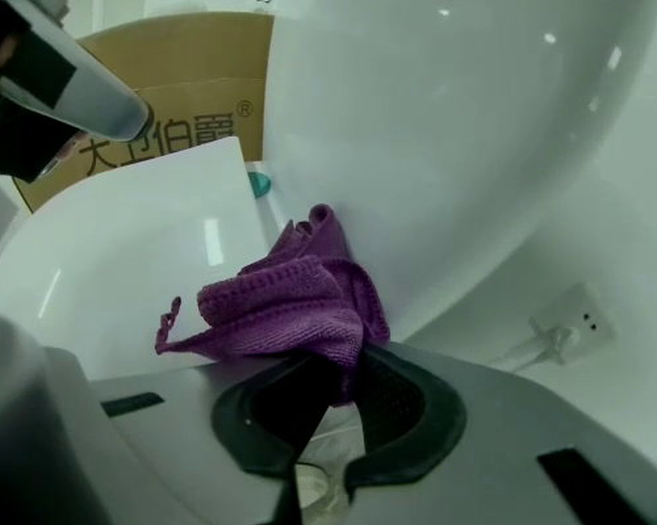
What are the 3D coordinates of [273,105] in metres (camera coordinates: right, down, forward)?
(-0.078, -0.208, 0.217)

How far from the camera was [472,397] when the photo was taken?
0.048 meters

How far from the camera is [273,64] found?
186mm

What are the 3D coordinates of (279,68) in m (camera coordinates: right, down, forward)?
(-0.065, -0.231, 0.173)

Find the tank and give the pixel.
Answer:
(453, 104)

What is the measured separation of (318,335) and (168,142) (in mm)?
469

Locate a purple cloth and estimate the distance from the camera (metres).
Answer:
(289,302), 0.103 metres

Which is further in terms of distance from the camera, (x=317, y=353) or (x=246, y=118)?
(x=246, y=118)

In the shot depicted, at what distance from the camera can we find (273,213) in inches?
10.47

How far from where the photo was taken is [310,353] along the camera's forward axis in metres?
0.093

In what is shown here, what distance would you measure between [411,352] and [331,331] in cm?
3.9

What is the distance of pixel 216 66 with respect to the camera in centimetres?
23.3

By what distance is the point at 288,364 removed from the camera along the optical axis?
0.083 m

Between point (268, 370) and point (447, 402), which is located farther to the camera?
point (268, 370)

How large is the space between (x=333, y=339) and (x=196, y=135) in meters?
0.458

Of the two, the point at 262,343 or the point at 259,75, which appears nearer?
the point at 262,343

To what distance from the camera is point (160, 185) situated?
0.774 feet

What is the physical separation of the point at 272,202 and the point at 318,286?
0.207 m

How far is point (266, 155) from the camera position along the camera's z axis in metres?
0.293
